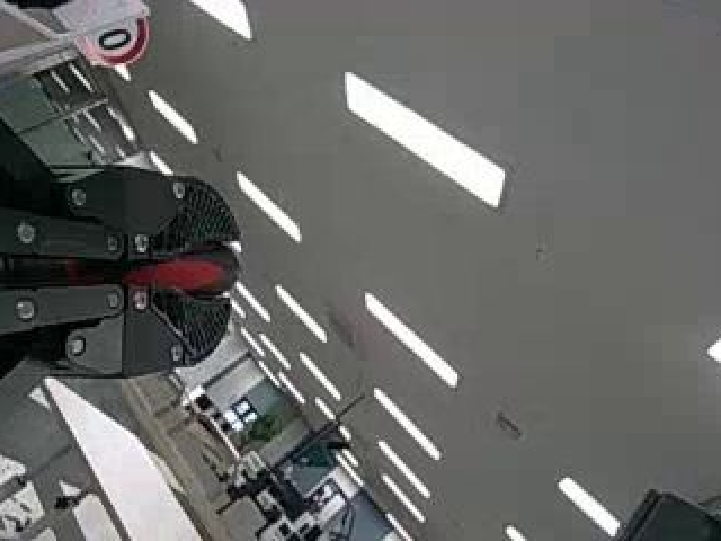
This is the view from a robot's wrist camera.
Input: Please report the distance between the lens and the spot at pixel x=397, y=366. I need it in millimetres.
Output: 5632 mm
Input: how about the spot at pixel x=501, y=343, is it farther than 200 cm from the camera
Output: Yes
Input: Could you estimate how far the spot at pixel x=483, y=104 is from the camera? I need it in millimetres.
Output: 2278 mm
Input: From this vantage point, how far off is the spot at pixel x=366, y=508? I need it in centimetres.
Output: 1112.0 cm
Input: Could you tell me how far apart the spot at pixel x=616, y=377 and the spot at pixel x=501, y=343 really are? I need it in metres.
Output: 0.922 m
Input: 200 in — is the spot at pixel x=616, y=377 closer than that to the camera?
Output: Yes
